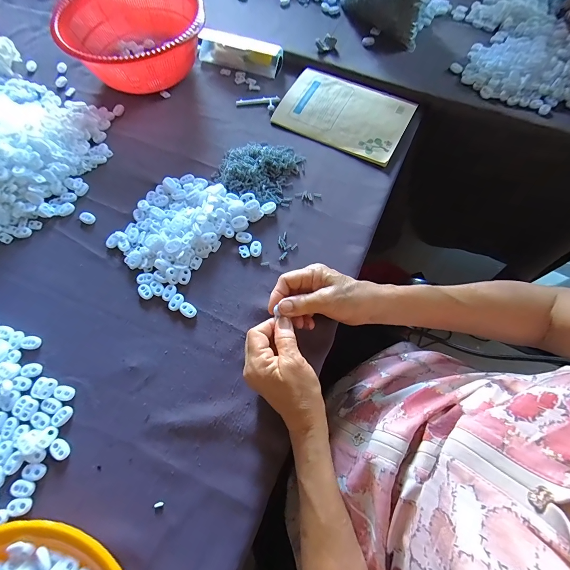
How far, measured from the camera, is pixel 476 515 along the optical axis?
0.182 metres

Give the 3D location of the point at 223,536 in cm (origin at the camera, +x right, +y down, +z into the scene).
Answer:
(-6.0, 24.5, 28.9)

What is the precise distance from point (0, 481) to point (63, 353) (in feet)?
0.438

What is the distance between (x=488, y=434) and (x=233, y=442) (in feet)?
0.772

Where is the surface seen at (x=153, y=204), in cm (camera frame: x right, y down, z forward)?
(-19.1, -11.7, 43.3)

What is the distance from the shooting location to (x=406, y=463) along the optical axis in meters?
0.254

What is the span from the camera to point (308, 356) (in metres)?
0.359

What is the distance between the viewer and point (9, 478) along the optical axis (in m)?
0.308

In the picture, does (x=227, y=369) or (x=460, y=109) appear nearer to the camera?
(x=227, y=369)

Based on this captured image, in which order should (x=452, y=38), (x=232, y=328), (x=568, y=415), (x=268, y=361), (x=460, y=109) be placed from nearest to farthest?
(x=568, y=415), (x=268, y=361), (x=232, y=328), (x=460, y=109), (x=452, y=38)

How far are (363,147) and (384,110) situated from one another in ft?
0.278

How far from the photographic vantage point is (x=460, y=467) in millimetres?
203

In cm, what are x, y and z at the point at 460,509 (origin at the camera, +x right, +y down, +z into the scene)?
(11.1, 14.2, 18.7)

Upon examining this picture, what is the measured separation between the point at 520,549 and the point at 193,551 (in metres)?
0.272

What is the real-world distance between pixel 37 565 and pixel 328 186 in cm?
52.5

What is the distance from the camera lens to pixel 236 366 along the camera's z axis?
34.9cm

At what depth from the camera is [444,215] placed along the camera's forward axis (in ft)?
2.504

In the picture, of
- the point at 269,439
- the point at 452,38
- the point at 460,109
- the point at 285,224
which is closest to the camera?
the point at 269,439

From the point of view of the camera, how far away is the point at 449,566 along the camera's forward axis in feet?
0.571

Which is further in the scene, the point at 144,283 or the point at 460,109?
the point at 460,109

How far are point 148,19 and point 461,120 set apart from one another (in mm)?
626

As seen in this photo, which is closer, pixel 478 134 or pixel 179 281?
pixel 179 281

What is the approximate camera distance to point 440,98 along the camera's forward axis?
50.7 centimetres
